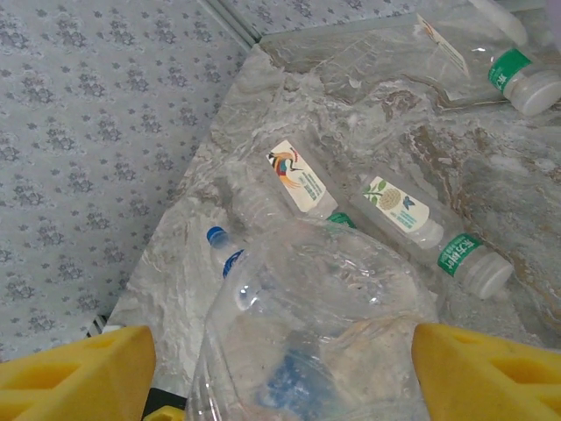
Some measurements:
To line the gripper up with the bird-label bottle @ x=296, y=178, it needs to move 0.020 metres to the right.
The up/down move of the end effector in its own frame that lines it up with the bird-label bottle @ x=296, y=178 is 0.081 metres down.
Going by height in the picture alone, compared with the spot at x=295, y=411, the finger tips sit higher.
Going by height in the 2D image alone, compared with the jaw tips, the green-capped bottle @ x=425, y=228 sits higher.
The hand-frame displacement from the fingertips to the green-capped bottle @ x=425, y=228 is 0.135 metres to the right, 0.080 metres down and 0.213 metres forward.
